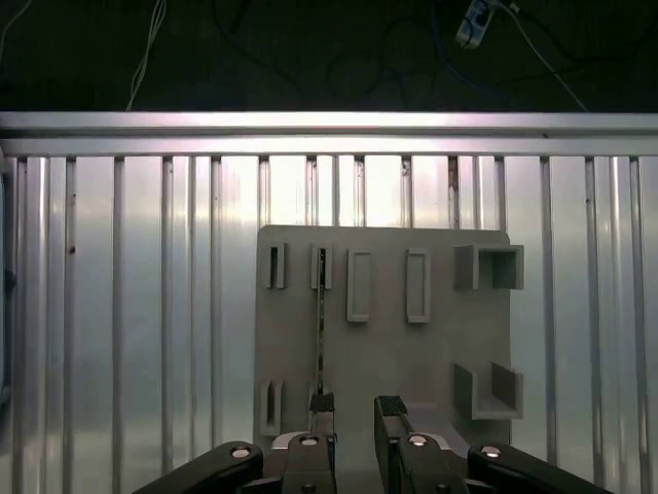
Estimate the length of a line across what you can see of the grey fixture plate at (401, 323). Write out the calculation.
Physical span ≈ 20.5 cm
Opposite edges: (256, 357), (509, 361)
Span in pixels = sqrt((509 - 256)^2 + (361 - 357)^2) = 253 px
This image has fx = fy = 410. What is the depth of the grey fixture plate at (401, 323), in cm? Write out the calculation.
Depth = focal length * physical span / span in pixels = 410 * 20.5 / 253 = 33.2 cm
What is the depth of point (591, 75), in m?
1.188
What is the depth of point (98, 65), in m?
1.137
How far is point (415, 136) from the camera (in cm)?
34.4
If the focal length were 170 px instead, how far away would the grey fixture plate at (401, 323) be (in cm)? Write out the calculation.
Depth = focal length * physical span / span in pixels = 170 * 20.5 / 253 = 13.8 cm
